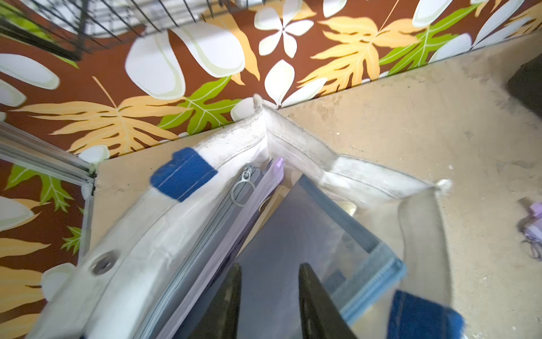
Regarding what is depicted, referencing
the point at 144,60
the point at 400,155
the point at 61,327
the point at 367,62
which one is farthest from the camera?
the point at 367,62

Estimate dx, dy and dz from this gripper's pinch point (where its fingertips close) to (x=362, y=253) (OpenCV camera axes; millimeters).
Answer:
(60, 2, 27)

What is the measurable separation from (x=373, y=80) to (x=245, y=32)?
0.347 m

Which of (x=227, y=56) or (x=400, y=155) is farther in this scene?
(x=400, y=155)

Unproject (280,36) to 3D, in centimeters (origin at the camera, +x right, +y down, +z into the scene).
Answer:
(1.7, -20.3, 31.5)

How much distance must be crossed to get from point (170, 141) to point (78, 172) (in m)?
0.204

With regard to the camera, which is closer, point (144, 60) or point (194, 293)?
point (194, 293)

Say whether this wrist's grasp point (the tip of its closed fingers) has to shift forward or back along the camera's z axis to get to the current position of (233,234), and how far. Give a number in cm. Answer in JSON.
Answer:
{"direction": "forward", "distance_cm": 6.9}

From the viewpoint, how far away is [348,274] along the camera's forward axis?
0.121 m

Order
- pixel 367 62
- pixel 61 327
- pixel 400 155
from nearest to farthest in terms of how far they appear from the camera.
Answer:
pixel 61 327
pixel 400 155
pixel 367 62

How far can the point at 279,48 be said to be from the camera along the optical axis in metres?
0.333

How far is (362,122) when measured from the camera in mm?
408

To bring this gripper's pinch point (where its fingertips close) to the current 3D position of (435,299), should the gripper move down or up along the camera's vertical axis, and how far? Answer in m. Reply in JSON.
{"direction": "down", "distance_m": 0.018}

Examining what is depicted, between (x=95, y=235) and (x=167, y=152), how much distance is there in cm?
20.4

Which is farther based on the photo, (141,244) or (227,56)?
(227,56)

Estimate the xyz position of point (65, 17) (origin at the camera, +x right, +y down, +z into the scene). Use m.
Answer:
(-0.239, -0.165, 0.222)

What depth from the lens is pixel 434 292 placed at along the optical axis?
0.348 ft

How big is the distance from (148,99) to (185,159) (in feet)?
0.916

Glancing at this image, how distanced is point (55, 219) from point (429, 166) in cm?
73.1

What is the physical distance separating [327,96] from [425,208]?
37.0 centimetres

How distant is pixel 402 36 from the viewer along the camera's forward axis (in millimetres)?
384

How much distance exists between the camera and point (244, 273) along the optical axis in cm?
16.4

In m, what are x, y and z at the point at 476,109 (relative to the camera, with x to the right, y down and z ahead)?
(0.434, -0.114, 0.398)

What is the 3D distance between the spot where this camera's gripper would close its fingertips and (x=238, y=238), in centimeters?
8.1

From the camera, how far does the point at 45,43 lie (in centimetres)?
11.6

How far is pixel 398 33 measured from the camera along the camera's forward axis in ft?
1.233

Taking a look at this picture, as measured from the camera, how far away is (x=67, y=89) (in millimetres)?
291
